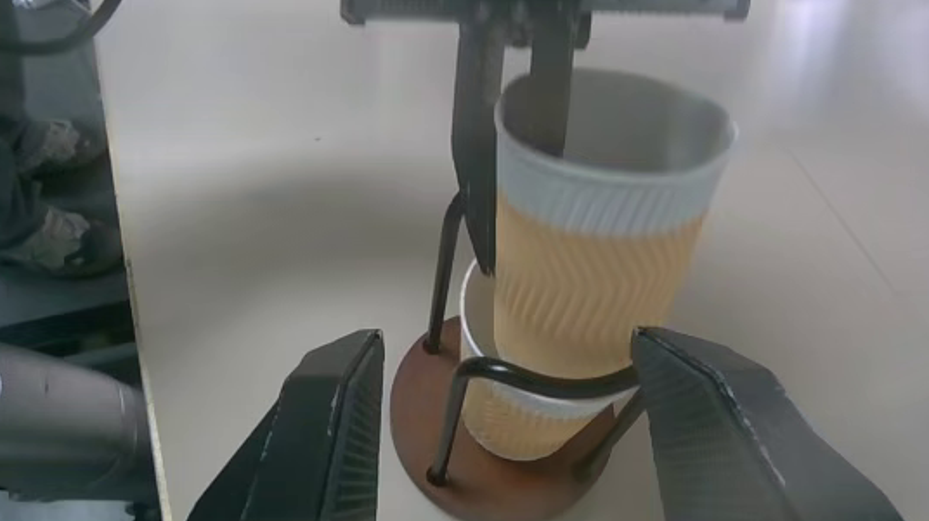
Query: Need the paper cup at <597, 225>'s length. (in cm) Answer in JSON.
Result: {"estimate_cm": 8.8}
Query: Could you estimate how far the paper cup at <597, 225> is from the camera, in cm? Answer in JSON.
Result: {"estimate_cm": 17.5}
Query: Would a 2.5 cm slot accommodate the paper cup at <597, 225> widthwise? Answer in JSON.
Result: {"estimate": false}
